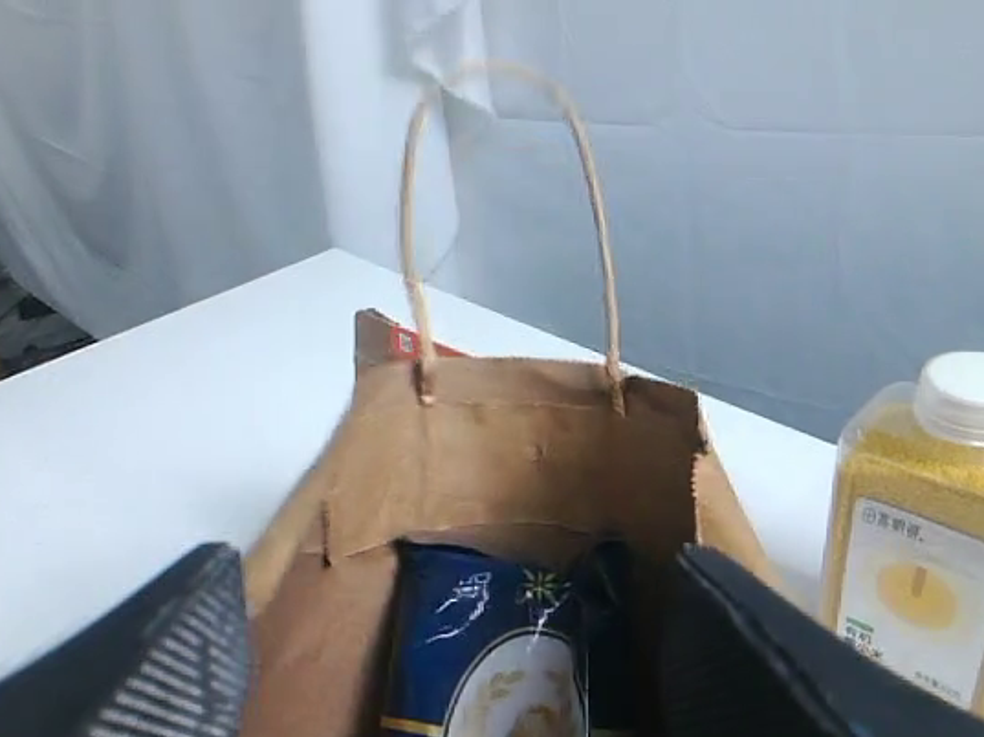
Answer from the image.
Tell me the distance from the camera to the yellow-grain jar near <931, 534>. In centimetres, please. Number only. 36.4
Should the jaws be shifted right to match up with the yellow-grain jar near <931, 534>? yes
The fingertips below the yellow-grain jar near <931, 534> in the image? yes
